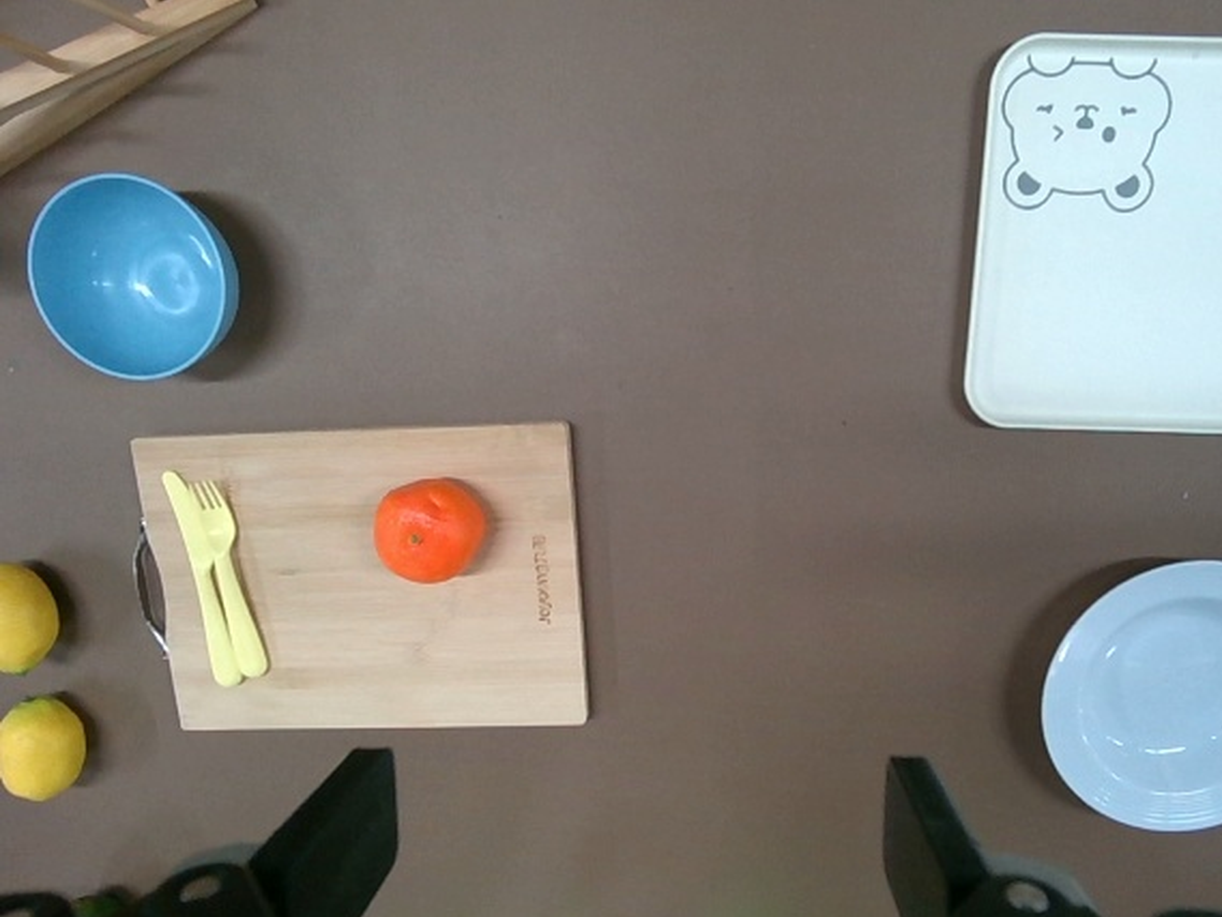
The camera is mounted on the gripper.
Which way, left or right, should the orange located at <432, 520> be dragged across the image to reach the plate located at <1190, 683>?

Right

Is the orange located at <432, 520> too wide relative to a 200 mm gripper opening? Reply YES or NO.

NO

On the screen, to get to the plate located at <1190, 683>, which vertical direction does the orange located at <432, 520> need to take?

Down

